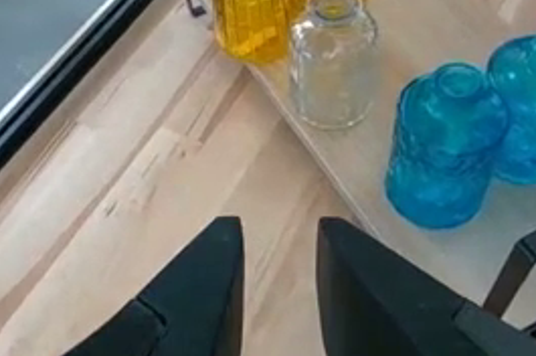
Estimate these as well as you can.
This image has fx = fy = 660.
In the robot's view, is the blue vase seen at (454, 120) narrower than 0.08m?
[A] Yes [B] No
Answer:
[A]
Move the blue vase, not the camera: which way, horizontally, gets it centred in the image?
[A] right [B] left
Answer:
[B]
